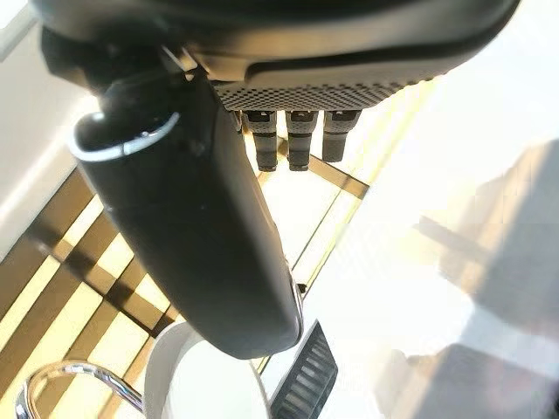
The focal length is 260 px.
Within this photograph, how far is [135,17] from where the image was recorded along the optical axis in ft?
0.129

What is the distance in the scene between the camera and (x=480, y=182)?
0.642ft

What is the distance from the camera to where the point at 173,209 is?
0.050 metres

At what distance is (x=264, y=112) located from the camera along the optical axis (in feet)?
0.417

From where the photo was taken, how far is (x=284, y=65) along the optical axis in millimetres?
52

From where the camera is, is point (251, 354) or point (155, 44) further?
point (251, 354)

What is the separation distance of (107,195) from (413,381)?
16.5cm

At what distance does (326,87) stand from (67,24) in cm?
5.0

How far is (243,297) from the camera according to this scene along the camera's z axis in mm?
70

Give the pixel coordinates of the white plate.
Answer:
[206,384]

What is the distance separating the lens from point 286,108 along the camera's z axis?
82 millimetres

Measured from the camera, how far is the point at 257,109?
0.083m

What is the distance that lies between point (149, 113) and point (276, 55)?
2.5 cm

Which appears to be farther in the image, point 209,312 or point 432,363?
point 432,363

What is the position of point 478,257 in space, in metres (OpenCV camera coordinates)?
(0.112, 0.022, 0.149)

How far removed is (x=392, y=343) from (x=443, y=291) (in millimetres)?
53

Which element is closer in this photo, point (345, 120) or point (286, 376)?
point (345, 120)

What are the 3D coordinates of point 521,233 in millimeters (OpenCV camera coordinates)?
(119, 8, 129)
